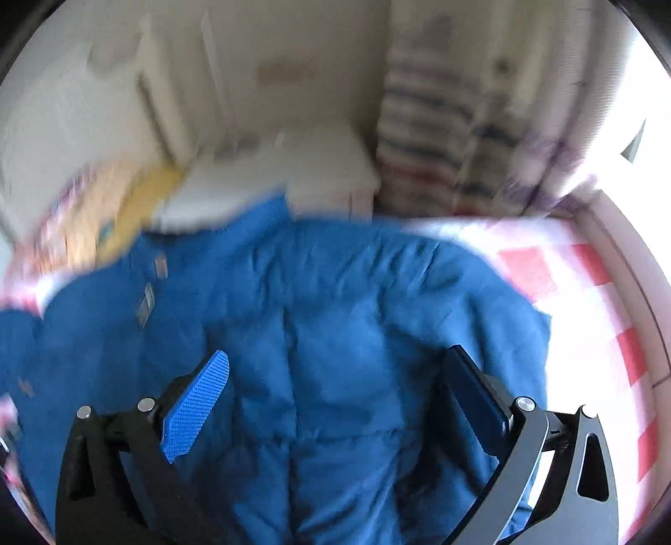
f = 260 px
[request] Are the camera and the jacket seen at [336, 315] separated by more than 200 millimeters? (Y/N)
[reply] N.
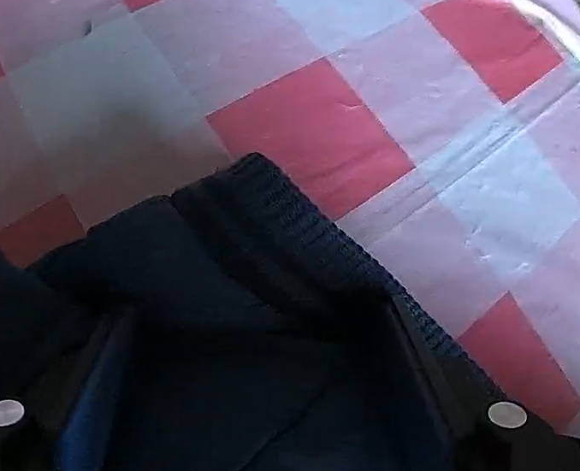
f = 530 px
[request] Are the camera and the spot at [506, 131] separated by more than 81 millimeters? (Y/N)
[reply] Y.
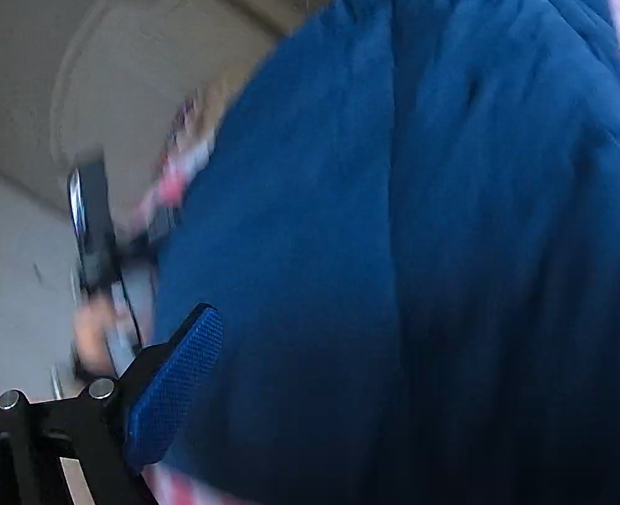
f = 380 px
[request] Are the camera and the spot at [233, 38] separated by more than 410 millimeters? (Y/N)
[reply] Y.
